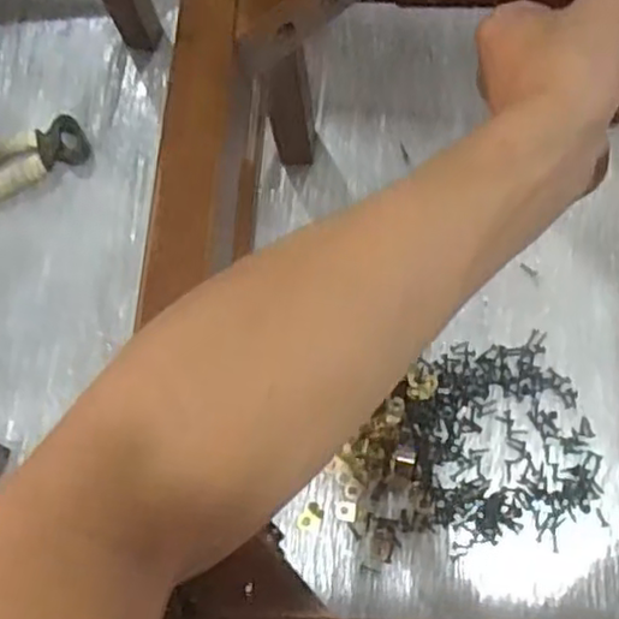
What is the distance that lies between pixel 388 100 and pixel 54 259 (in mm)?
370

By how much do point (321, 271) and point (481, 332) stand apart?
49.4 centimetres

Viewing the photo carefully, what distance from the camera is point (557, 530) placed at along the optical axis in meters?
0.683

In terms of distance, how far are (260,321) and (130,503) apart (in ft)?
0.233

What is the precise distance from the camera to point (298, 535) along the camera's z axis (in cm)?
70.3

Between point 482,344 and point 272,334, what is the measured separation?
0.509 metres

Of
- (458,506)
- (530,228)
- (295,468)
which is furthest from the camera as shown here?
(458,506)

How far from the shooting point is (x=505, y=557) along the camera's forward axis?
68.1cm

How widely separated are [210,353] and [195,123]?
146 mm

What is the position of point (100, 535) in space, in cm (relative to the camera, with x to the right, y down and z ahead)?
(-5.9, 6.4, 22.8)

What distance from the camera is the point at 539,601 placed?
666 mm

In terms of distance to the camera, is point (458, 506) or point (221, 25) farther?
point (458, 506)

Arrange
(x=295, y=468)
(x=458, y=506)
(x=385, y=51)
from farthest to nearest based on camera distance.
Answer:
(x=385, y=51) → (x=458, y=506) → (x=295, y=468)

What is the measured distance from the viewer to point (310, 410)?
27.7 cm

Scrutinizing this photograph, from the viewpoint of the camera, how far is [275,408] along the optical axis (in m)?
0.267

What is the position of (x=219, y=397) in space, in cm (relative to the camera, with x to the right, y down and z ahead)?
(-2.8, 2.8, 25.5)

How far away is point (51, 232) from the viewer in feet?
2.614

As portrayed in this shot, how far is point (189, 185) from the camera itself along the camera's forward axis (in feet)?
1.161

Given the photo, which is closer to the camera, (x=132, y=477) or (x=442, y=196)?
(x=132, y=477)

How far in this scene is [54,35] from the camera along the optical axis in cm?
91.3

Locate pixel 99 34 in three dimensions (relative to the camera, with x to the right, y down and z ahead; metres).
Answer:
(-0.223, -0.293, 0.903)

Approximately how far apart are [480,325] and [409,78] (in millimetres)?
281

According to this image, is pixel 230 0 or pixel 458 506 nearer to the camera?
pixel 230 0
